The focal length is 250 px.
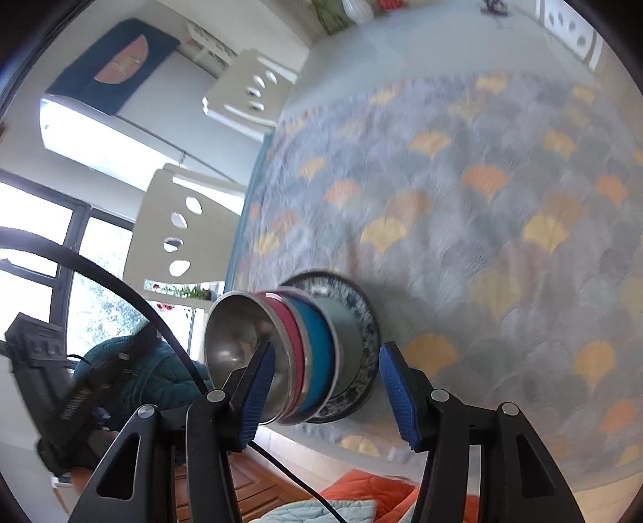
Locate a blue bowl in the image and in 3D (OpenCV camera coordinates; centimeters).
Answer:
[317,346], at (-0.5, 4.8, 19.2)

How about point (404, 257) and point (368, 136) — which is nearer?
point (404, 257)

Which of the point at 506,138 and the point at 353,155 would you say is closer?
the point at 506,138

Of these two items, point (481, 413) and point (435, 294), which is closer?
point (481, 413)

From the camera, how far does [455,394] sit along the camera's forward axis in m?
0.200

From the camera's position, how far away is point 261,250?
0.391 m

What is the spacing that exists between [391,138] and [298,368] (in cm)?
32.4

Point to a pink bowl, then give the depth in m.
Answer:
[291, 336], 0.178 m

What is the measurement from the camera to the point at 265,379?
101 mm

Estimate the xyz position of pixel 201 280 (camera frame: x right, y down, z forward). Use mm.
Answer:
(-306, -14, 571)

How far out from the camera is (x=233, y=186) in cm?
63.7

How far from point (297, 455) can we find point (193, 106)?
1.806 meters

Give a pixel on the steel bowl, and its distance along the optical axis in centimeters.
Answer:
[237,342], 23.3 centimeters

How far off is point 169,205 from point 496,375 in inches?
27.79

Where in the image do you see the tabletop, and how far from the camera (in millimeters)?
(502, 209), 208 millimeters

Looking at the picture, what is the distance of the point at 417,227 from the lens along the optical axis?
261 millimetres

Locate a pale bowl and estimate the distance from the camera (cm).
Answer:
(347, 342), 26.1 cm

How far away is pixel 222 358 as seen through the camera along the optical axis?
230 millimetres

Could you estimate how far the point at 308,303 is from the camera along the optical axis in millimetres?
220

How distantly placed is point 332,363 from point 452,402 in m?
0.136

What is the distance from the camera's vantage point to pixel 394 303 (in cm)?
25.8

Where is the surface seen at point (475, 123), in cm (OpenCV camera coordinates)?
(20.6, -21.9, 23.5)
